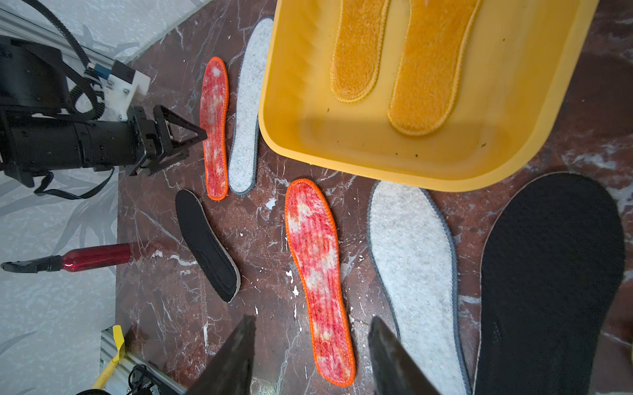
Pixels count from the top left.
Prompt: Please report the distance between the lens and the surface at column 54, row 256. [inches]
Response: ~18.4 in

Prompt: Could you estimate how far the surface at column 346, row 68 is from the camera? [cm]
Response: ~26.7 cm

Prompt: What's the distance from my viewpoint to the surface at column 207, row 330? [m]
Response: ~0.403 m

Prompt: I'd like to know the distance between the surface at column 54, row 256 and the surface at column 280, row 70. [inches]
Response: ~23.5 in

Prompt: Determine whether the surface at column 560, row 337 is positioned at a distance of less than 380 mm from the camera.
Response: Yes

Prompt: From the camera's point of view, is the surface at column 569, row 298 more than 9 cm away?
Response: Yes

